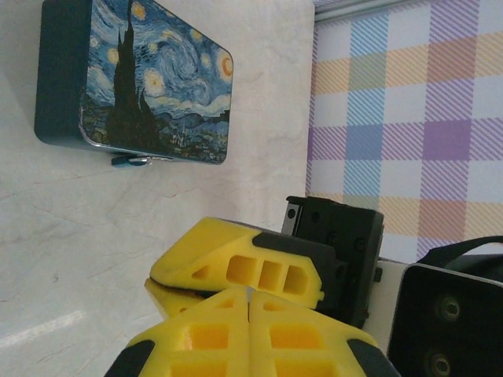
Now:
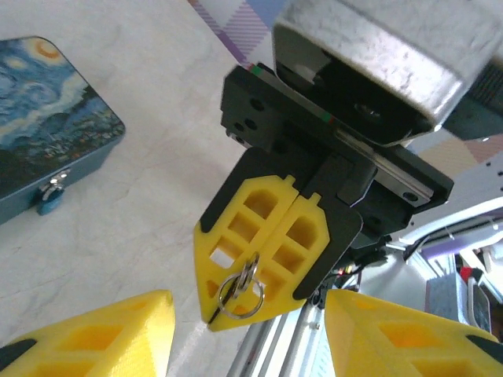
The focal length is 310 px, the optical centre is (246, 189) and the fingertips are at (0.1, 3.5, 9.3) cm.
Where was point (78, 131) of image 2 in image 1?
[199, 138]
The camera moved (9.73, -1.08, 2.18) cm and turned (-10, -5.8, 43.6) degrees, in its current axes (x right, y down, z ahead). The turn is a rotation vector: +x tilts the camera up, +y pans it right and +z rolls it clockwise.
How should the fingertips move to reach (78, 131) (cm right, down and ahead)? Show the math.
In image 1: (199, 138)
Lens distortion: small
Without the rotation = (199, 138) rotated by (10, 5.8, -43.6) degrees = (185, 123)
Disparity in x = 185 − 78 = 107 px
Pixels from centre = 185 − 246 = -61 px
Depth = (focal length × move right − pixels from centre × move ahead) ÷ disparity = (310 × 9.73 − (-61) × 2.18) ÷ 107 = (3016.3 − (-132.98)) ÷ 107 = 3149.28 ÷ 107 = 29.4 cm
Right of the camera ≈ -16.2 cm
Down from the camera ≈ -5.6 cm
From the fingertips = (right, down, depth) − fingertips = (-16.2, -5.6, 29.4) − (0.1, 3.5, 9.3) = (-16.3, -9.1, 20.1) cm
Would the fingertips close on that exact spot? no
